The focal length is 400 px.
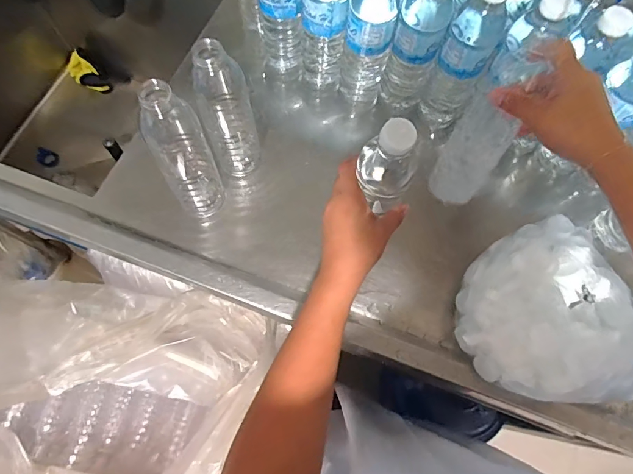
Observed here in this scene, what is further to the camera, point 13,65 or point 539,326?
point 13,65

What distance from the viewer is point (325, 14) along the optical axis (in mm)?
491

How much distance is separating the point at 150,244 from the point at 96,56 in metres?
0.77

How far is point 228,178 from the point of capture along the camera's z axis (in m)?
0.56

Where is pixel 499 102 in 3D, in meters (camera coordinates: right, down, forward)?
(0.183, -0.135, 0.396)

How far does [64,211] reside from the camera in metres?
0.53

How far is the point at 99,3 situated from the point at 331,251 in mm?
627

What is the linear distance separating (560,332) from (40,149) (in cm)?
111.0

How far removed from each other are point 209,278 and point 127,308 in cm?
28.0

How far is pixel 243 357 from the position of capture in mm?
636

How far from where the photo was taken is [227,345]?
2.121ft

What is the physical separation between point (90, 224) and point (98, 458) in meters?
0.45

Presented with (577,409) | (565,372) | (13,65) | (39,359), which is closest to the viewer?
(565,372)

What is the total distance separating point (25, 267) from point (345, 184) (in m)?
1.25

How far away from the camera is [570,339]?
15.90 inches

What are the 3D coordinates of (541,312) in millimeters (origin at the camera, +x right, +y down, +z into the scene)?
(238, 80, 419)

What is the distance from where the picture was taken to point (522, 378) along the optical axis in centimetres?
42.0

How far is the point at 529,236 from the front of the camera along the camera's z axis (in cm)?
48.3

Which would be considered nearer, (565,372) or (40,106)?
(565,372)

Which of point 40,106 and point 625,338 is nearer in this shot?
point 625,338

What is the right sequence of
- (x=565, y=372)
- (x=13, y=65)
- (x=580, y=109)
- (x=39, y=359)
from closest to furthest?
(x=580, y=109) < (x=565, y=372) < (x=39, y=359) < (x=13, y=65)

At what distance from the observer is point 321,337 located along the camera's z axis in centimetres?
36.8

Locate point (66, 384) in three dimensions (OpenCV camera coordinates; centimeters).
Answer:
(-38.3, 22.5, 60.5)
